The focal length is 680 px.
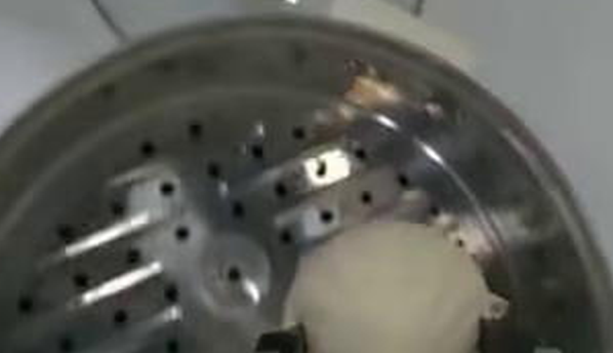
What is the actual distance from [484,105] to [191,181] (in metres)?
0.15

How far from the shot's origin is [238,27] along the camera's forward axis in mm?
290

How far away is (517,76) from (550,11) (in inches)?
3.21

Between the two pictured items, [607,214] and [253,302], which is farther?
[607,214]

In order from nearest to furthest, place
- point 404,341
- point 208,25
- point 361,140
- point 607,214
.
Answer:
point 404,341 < point 208,25 < point 361,140 < point 607,214

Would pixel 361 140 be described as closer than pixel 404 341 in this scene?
No

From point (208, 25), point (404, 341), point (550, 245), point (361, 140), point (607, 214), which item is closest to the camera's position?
point (404, 341)

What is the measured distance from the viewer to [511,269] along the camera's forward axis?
1.099ft

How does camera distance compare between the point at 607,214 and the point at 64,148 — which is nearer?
the point at 64,148

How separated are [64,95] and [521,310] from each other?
23.1 cm

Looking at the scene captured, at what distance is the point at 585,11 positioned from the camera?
61.8cm

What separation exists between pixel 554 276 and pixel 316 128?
0.463 feet

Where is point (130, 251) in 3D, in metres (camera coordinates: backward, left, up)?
(-0.322, 0.081, -0.035)

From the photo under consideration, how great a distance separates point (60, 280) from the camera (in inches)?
12.24

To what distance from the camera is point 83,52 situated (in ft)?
1.63

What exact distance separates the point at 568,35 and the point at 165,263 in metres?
0.45

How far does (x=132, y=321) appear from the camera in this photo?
0.32 metres

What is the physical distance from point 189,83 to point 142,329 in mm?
114

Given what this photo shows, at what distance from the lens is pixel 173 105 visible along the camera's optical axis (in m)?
0.33

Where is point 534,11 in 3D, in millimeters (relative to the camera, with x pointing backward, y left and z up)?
(-603, -209, 151)

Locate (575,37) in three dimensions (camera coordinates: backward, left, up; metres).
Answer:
(-0.606, -0.249, 0.128)

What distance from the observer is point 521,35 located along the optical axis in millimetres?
593

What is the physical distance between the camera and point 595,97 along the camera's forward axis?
1.951 feet
